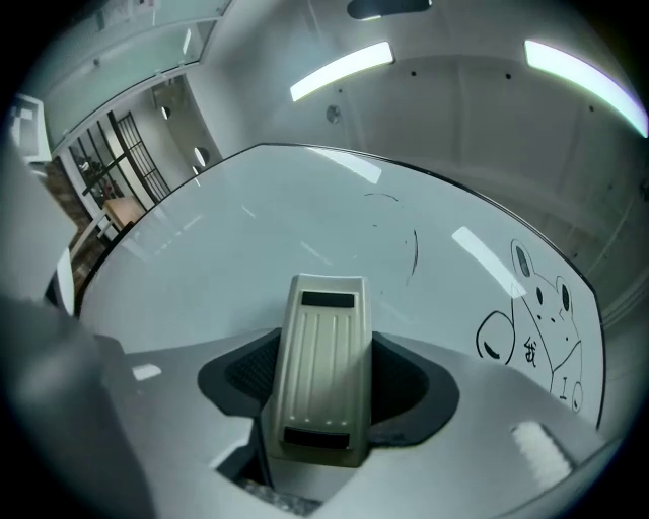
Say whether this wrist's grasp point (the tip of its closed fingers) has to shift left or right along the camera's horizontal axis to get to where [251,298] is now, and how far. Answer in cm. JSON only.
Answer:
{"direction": "left", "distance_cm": 6.1}

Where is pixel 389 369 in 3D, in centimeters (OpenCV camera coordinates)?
(3.1, 5.4, 6.1)

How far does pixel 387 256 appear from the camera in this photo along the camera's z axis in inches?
5.73

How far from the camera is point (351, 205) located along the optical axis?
0.199 metres

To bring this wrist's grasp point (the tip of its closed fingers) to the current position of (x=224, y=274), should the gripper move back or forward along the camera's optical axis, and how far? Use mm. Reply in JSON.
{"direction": "forward", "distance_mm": 41}

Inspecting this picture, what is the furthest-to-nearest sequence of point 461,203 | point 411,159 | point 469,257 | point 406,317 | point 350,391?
point 411,159
point 461,203
point 469,257
point 406,317
point 350,391

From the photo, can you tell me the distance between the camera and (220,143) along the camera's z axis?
1.781 m

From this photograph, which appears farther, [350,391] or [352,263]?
[352,263]

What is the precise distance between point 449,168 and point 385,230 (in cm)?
194.2

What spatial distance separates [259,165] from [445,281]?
1.431 ft

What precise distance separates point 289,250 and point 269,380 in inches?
4.68

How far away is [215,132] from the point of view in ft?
5.308

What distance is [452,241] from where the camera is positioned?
0.495ft

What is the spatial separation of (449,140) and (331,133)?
1.259 metres

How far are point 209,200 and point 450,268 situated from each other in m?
0.408

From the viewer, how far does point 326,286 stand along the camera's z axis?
96mm

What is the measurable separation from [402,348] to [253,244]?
173 millimetres

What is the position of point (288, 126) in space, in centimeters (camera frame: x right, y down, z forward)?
(-46.4, -161.2, 150.9)

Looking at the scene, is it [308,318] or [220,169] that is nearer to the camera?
[308,318]

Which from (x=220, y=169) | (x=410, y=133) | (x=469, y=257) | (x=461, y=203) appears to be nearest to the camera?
(x=469, y=257)

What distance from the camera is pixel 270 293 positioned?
0.132m

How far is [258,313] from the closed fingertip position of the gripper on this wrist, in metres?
0.054

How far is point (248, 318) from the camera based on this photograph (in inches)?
4.66

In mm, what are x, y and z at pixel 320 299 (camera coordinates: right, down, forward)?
(-3, 26, 92)

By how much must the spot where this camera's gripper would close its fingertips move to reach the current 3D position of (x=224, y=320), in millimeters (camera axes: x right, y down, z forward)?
(-85, 4, 11)

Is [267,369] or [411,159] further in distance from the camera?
[411,159]

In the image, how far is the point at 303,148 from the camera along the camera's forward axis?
388 mm
